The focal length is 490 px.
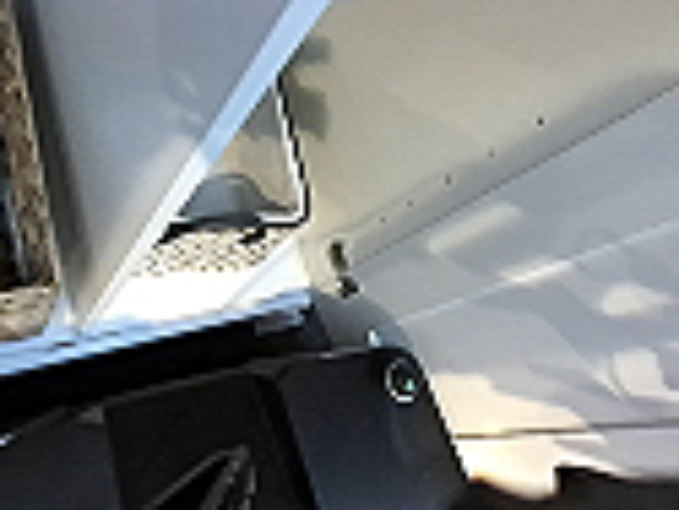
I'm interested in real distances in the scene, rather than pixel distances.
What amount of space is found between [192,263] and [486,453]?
50.7 cm

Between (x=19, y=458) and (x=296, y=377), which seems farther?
(x=296, y=377)

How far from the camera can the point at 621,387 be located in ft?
1.76

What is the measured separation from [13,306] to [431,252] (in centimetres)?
49.7

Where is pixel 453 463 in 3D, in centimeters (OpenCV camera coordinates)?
(15.1, 27.9, 65.1)

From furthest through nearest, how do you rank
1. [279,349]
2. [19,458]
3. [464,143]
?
[279,349] > [464,143] > [19,458]

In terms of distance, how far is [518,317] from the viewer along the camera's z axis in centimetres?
60.6

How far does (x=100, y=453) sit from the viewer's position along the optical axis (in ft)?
1.43

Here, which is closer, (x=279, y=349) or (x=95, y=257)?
(x=95, y=257)

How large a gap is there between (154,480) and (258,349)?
387mm

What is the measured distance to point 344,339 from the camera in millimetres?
842

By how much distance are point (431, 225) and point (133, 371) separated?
0.49m

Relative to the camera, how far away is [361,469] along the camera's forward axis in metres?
0.57

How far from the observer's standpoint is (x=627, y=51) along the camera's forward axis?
1.470 ft

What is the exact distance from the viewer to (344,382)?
2.033ft

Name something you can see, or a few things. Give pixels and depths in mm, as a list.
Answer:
- woven basket (24,192): 504 mm
- white door panel (540,203): 542 mm

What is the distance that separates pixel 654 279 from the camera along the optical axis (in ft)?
1.59

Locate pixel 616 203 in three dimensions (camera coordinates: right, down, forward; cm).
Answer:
(26.8, -5.0, 49.0)
